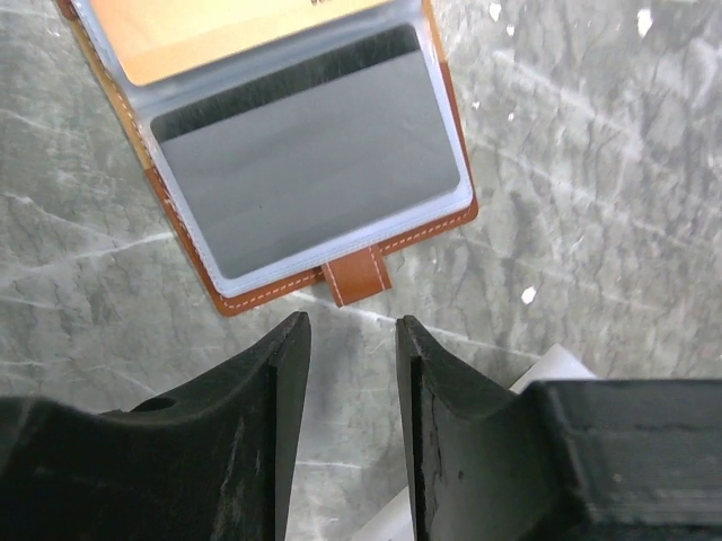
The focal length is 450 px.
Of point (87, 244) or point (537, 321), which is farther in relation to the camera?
point (537, 321)

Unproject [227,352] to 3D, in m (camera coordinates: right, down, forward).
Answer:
(-0.055, 0.033, 0.172)

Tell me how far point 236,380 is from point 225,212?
6.8cm

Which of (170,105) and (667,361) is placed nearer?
(170,105)

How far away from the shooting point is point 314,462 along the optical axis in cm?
19.9

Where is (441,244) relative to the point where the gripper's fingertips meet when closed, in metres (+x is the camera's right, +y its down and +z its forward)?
(0.032, -0.026, 0.026)

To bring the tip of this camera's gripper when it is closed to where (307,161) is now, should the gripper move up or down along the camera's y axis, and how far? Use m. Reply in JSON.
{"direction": "up", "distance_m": 0.050}

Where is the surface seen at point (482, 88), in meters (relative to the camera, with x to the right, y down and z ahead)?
(0.040, -0.064, 0.158)

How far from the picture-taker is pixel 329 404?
0.624 feet

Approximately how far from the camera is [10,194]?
138 mm

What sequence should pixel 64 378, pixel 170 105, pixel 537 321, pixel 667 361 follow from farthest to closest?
1. pixel 667 361
2. pixel 537 321
3. pixel 64 378
4. pixel 170 105

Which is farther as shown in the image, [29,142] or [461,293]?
[461,293]

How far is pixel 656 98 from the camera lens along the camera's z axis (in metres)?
0.17

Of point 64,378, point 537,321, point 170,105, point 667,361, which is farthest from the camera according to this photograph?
point 667,361

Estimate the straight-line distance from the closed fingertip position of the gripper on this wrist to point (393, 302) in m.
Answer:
0.03

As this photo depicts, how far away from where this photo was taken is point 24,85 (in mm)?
129

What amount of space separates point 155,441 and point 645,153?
20.2 cm

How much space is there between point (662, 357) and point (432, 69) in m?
0.19

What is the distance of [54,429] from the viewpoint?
3.7 cm

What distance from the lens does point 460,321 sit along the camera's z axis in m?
0.19

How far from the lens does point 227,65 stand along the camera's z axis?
12.8cm

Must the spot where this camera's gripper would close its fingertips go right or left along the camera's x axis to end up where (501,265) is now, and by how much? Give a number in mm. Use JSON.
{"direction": "right", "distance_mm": 58}

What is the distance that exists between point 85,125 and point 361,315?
0.11m

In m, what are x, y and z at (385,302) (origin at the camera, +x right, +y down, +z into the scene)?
(0.006, 0.014, 0.179)

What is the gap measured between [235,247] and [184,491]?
96 mm

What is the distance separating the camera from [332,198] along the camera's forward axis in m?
0.15

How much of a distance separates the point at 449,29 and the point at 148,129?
4.02 inches
